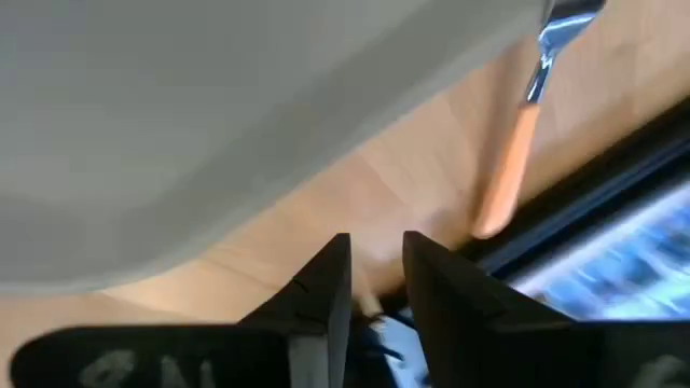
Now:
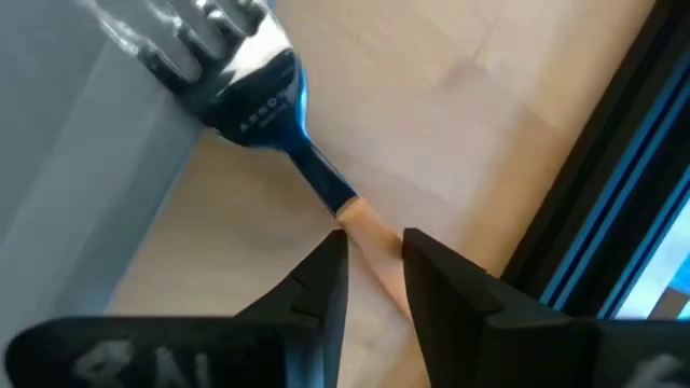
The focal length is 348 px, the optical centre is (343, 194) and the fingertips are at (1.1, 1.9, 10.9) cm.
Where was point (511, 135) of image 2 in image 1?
[614, 104]
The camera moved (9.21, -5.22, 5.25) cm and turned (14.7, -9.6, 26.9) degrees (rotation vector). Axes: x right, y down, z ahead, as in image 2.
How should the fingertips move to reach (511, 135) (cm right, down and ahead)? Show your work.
Match in image 1: (614, 104)
Lens distortion: small
Without the rotation = (614, 104) rotated by (-14.7, 9.6, -26.9) degrees = (634, 54)
Disparity in x = 634 - 511 = 123 px
Pixels from centre = 634 - 343 = 291 px
Depth = (focal length * move right - pixels from centre * move ahead) / disparity = (348 * 9.21 - 291 * 5.25) / 123 = (3205.08 - 1527.75) / 123 = 1677.33 / 123 = 13.6 cm
Right of the camera = (x - centre x) * depth / focal length = (511 - 343) * 13.6 / 348 = 6.6 cm
Down from the camera = (y - centre y) * depth / focal length = (135 - 194) * 13.6 / 348 = -2.3 cm
From the fingertips = (right, down, depth) - fingertips = (6.6, -2.3, 13.6) - (1.1, 1.9, 10.9) = (5.5, -4.2, 2.7) cm
Between the fingers? no
